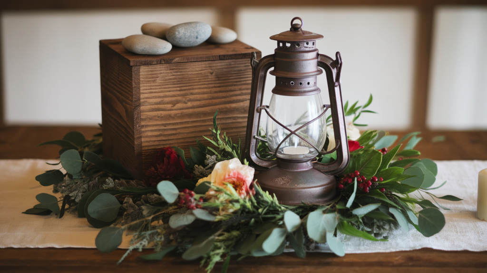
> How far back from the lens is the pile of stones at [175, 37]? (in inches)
around 39.2 inches
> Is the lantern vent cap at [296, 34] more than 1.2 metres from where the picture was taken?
no
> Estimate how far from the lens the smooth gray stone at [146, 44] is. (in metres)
around 0.948 metres
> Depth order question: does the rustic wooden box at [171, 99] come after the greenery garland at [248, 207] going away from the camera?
yes
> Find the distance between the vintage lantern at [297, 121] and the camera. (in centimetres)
around 87.6 centimetres
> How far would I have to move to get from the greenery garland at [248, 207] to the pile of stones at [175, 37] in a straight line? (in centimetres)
around 31.8 centimetres
